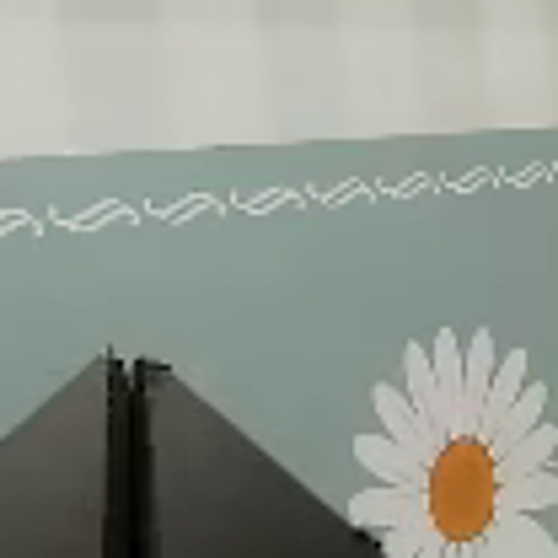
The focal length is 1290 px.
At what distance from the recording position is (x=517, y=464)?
522 millimetres

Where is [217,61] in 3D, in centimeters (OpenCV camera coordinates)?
(-2.0, -7.2, 42.2)

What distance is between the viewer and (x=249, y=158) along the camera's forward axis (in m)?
0.431

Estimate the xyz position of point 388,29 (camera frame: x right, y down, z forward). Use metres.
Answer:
(0.041, -0.092, 0.479)

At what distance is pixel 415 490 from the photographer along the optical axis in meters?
0.482

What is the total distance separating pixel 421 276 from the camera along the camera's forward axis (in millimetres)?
486

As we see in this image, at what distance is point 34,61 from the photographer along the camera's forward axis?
0.374m

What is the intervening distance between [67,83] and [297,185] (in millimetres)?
98

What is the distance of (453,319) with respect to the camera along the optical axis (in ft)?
1.633

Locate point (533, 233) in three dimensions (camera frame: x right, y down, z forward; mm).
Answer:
(102, -19, 533)

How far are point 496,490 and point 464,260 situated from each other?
0.090 metres

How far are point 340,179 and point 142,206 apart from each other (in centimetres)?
8.9

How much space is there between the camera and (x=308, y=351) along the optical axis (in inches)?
17.59

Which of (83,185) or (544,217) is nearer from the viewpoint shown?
(83,185)

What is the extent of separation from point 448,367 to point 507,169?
0.086 meters

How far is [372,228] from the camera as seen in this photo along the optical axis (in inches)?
18.50

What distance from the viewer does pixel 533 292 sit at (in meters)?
0.532

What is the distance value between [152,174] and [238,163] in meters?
0.036

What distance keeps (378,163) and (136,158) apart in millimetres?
109

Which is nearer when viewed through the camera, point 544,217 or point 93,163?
point 93,163
